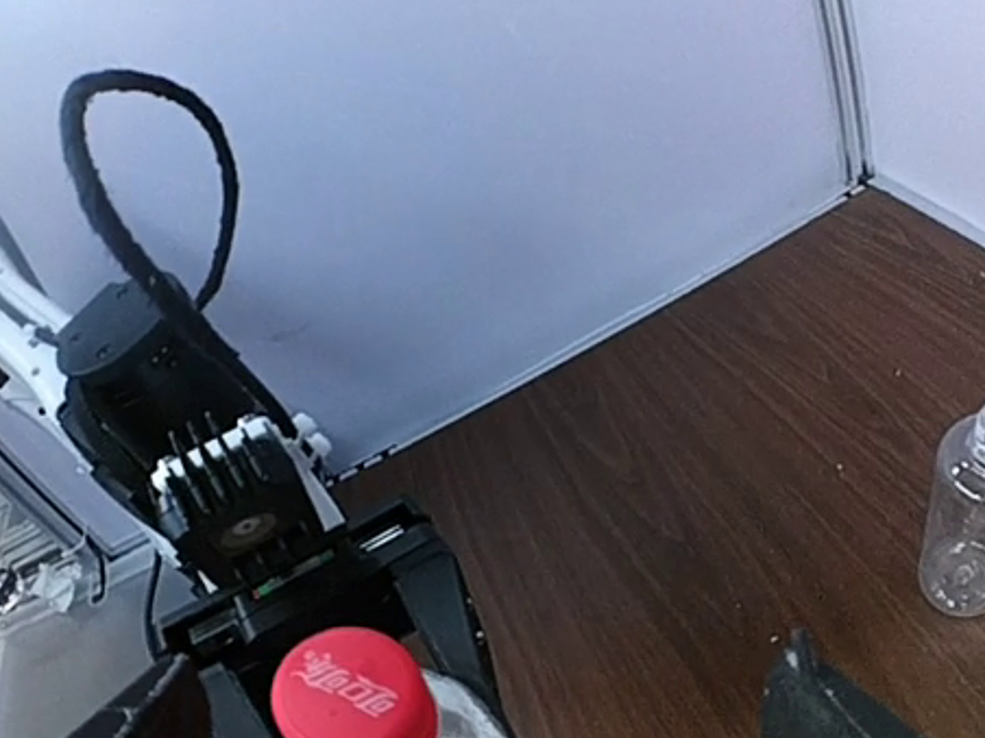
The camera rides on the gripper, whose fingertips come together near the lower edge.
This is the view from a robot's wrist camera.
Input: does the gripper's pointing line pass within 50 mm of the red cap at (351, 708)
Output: yep
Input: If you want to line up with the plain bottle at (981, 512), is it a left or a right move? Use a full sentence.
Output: The lateral correction needed for the plain bottle at (981, 512) is to the right.
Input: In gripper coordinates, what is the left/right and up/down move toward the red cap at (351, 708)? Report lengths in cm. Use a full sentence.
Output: The alignment correction needed for the red cap at (351, 708) in the gripper frame is 2 cm left and 3 cm down.
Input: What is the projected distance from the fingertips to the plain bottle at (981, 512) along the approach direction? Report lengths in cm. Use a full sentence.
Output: Only counting the approach direction, the plain bottle at (981, 512) is forward of the fingertip plane by 19 cm.
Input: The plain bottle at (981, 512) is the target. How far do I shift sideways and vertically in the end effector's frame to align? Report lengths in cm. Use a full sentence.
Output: In the gripper's own frame, pointing the fingers straight at the plain bottle at (981, 512) calls for a shift of 27 cm right and 14 cm down.
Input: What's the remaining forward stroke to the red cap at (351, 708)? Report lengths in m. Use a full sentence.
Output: The gripper's remaining advance to be level with the red cap at (351, 708) is 0.02 m.
